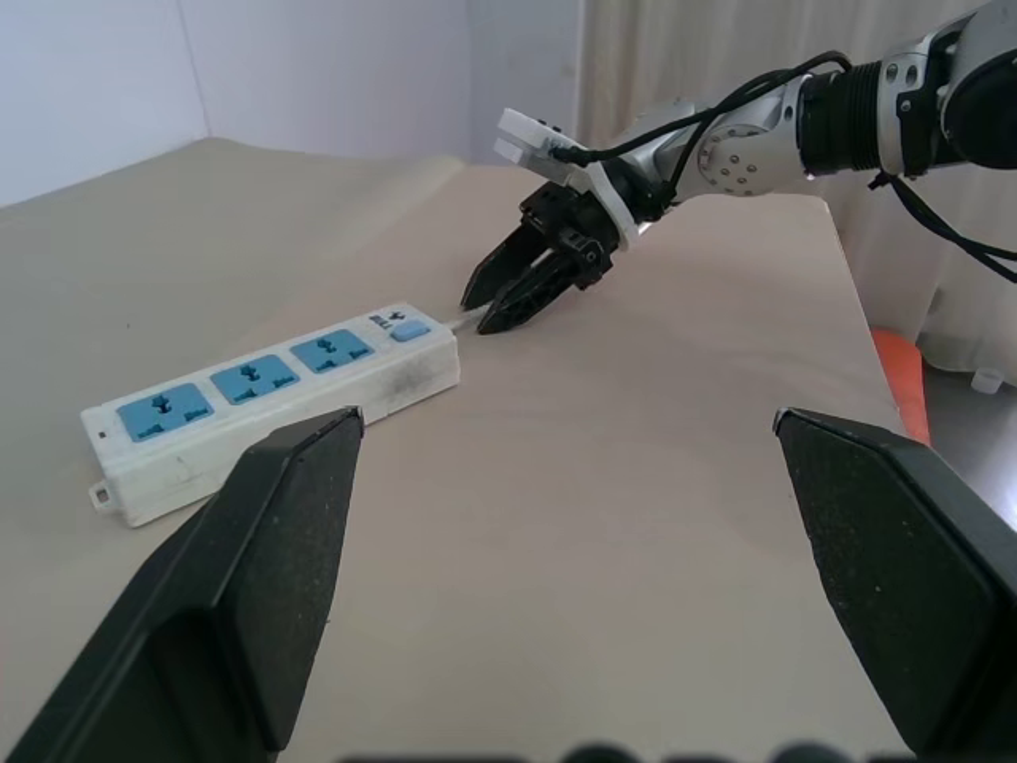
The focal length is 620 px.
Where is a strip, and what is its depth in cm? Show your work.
Position in the image: (262, 399)
Edge pixels: (102, 471), (456, 349)
Apparent size = sqrt((456 - 102)^2 + (471 - 349)^2) = 374 px
Actual size: about 17.3 cm
Depth = focal length * actual size / apparent size = 620 * 17.3 / 374 = 28.7 cm
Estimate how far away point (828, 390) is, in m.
0.348
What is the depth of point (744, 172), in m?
0.364
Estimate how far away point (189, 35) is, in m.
0.791
